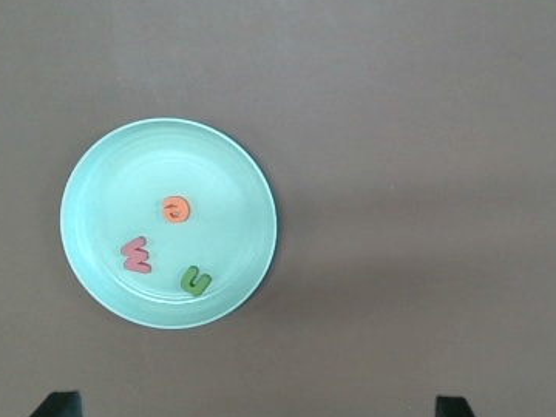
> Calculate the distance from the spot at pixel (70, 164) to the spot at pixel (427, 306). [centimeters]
36.8 cm
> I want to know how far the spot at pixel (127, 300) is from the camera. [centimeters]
58.3 cm
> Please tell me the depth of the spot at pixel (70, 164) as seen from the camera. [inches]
22.5 in
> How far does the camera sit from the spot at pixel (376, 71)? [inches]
21.3 in
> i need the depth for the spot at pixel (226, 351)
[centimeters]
59.6 cm
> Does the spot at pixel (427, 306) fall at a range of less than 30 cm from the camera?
No
